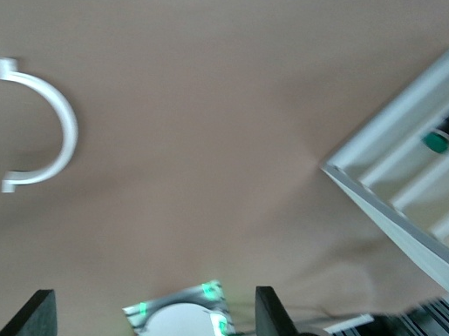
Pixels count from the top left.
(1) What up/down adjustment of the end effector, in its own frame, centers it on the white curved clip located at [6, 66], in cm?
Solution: up 17.0 centimeters
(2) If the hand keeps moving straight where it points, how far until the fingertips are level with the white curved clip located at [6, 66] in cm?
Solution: around 28.6 centimeters
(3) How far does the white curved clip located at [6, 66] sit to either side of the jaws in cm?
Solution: left 21.3 centimeters
